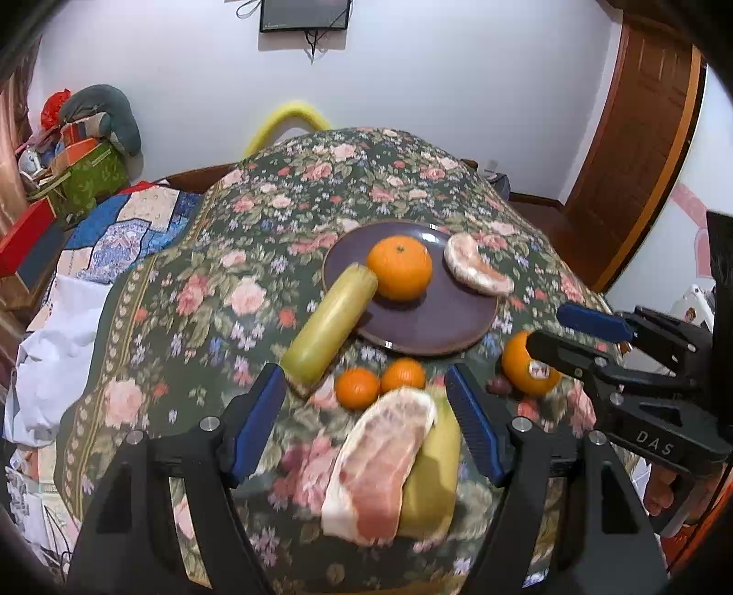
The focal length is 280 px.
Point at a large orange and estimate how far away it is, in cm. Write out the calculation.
Pixel: (401, 263)
Endpoints: (388, 237), (414, 299)
Span in pixels = sqrt((414 - 388)^2 + (299 - 237)^2) = 67 px
Actual span ≈ 6.6 cm
Distance = focal length * actual span / span in pixels = 280 * 6.6 / 67 = 27.6 cm
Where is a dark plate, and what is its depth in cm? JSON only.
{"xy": [451, 316], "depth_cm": 28.4}
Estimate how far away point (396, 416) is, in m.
0.18
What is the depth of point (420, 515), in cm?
12.7
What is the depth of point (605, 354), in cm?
10.1
